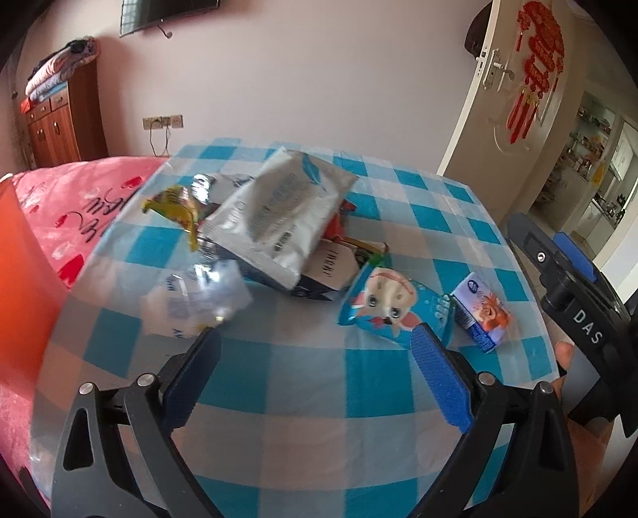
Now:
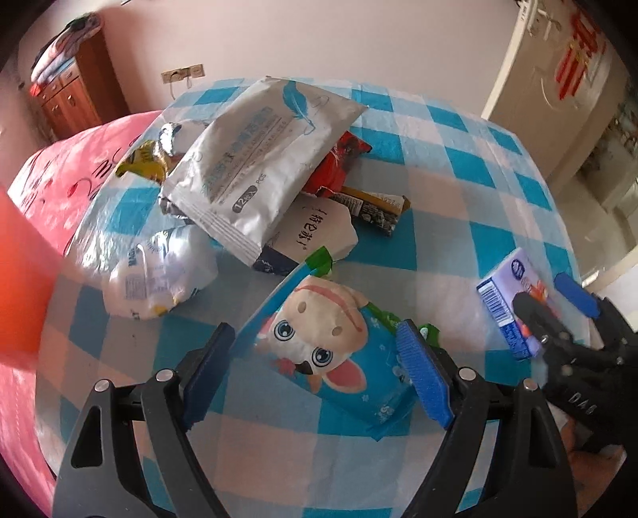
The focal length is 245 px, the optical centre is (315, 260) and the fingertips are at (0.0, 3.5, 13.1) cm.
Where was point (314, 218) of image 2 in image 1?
[329, 256]
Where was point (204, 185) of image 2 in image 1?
[248, 229]
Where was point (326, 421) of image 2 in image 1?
[352, 406]
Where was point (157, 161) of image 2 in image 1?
[183, 205]
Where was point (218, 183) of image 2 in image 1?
[259, 228]
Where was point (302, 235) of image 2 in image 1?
[325, 268]
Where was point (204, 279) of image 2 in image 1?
[244, 302]
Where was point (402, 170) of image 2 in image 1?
[379, 224]
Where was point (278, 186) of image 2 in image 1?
[306, 233]
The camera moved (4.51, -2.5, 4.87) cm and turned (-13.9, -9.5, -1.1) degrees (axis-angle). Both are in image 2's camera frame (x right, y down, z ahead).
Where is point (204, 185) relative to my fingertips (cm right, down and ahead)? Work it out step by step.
Same point in image 1: (248, 229)
Lens distortion: too large to triangulate
Estimated depth: about 13.2 cm
Right of the camera: about -6.7 cm
Down from the camera: about -4.5 cm
From the fingertips = (right, down, depth) - fingertips = (-6.7, -4.5, 13.2) - (0.0, 3.5, 13.1) = (-6.7, -8.0, 0.1) cm
Would the fingertips close on that exact spot? no
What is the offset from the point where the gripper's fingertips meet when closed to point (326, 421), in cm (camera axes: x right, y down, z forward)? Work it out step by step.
Same point in image 1: (352, 406)
Lens distortion: large, but it mostly cancels out here
With the camera's turn undone = (352, 406) rotated by (13.9, 9.5, 1.1) degrees = (387, 339)
Parallax in y = 339 - 421 = -82 px
Pixels from centre = 339 - 260 = 79 px
Depth = (focal length * move down - pixels from centre * move ahead) / parallax = (245 * (-2.5) - 79 * 4.87) / (-82) = (-612.5 - 384.73) / (-82) = -997.23 / (-82) = 12.2 cm
Right of the camera: about 0.7 cm
Down from the camera: about 9.5 cm
From the fingertips = (right, down, depth) - fingertips = (0.7, 9.5, 12.2) - (0.0, 3.5, 13.1) = (0.7, 6.0, -0.9) cm
Would the fingertips close on that exact spot? no
